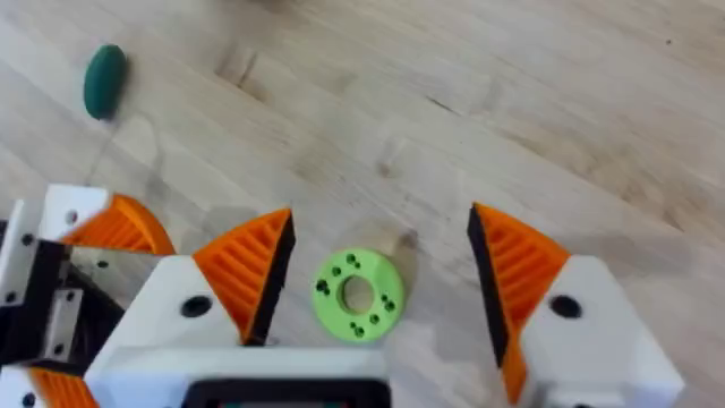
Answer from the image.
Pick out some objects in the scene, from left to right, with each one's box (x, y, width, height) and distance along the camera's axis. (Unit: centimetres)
1. dark green oval object: [84, 44, 44, 76]; 48.2 cm
2. green plastic ring: [312, 248, 94, 94]; 38.7 cm

